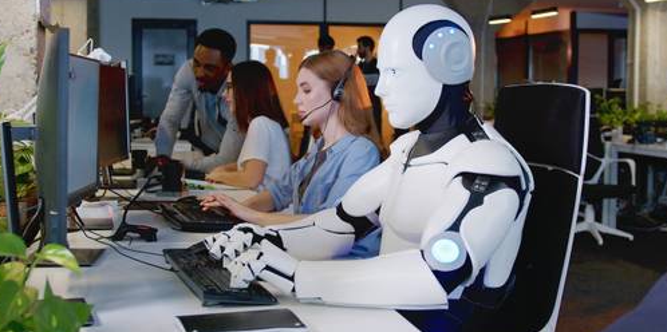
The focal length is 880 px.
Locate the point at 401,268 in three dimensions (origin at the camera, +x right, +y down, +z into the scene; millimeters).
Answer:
(131, 199, 1716)

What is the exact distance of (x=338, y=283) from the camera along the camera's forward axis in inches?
66.4

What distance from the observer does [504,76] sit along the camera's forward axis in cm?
2045

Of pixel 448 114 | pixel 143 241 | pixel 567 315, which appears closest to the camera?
pixel 448 114

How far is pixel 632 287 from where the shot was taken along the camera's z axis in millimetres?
5393

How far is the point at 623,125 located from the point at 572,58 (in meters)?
9.70

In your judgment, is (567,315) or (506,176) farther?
(567,315)

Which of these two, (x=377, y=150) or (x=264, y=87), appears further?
(x=264, y=87)

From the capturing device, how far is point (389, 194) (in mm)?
2095

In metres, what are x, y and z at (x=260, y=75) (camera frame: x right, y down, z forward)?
(-0.35, -0.43, 4.18)

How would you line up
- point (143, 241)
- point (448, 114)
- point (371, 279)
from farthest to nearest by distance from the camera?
point (143, 241) → point (448, 114) → point (371, 279)

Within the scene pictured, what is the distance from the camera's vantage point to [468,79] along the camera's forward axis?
6.60ft

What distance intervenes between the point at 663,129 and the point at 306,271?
7.33 meters

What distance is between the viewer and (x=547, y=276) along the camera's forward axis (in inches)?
84.8

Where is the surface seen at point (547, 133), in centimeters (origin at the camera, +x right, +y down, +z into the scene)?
(54, -8, 224)

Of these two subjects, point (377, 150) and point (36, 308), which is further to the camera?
point (377, 150)

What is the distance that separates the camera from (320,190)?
9.36 ft

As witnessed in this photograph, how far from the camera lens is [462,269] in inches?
68.2

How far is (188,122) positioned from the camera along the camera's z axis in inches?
236

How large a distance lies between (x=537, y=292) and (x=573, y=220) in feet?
0.68

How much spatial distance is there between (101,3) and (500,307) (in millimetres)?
13542

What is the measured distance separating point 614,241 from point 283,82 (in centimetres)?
909

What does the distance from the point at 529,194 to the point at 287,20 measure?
13.7 metres
